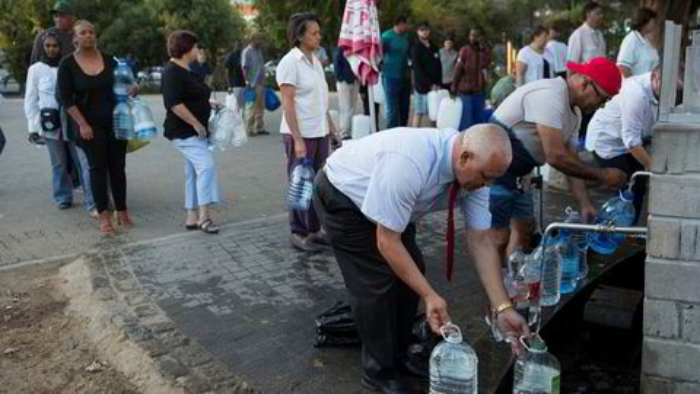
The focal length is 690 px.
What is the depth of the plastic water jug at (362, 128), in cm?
830.5
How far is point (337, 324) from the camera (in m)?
3.879
